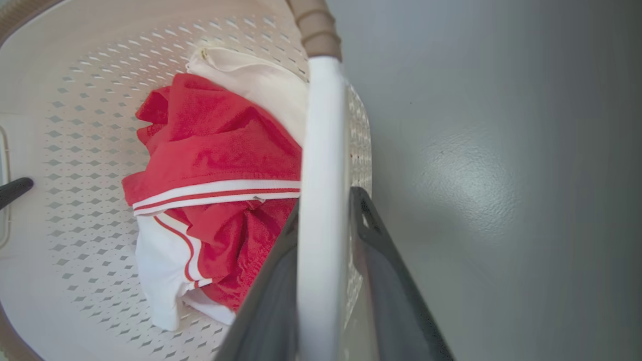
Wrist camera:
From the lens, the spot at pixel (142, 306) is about two hundred three millimetres away.
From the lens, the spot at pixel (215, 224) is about one hundred sixty-seven millimetres away.
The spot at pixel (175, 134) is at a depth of one hundred seventy-eight millimetres.
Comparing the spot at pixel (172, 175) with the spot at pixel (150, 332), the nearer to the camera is the spot at pixel (172, 175).
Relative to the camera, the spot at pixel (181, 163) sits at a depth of one hundred sixty-five millimetres.
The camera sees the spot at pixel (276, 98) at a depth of one hundred sixty-nine millimetres.
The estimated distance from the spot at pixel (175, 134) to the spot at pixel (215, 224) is sixty-eight millimetres.
